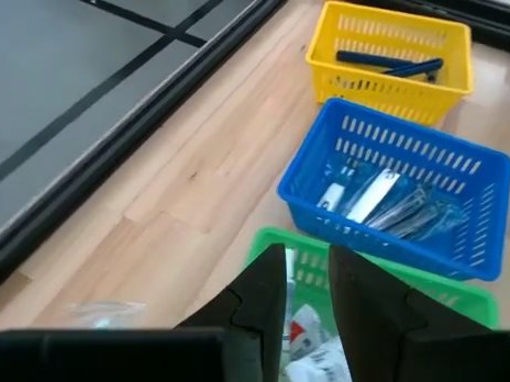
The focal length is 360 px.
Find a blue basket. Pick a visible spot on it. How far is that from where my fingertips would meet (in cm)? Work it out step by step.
Where the fingertips would meet: at (309, 263), depth ~ 11.0 cm
Blue basket: at (467, 169), depth ~ 29.2 cm
Forward = object depth - fingertip depth = 29.2 - 11.0 = 18.2 cm
Right of the fingertips ~ 14.7 cm
Down from the fingertips ~ -4.5 cm
Total distance = sqrt(forward**2 + right**2 + down**2) = sqrt(18.2**2 + 14.7**2 + (-4.5)**2) = 23.8 cm
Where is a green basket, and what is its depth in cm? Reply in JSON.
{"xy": [469, 301], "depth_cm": 21.7}
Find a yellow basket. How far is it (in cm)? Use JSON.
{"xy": [357, 27], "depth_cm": 39.7}
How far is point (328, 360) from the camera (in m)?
0.201
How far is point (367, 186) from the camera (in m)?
0.310
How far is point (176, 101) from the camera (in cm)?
36.2
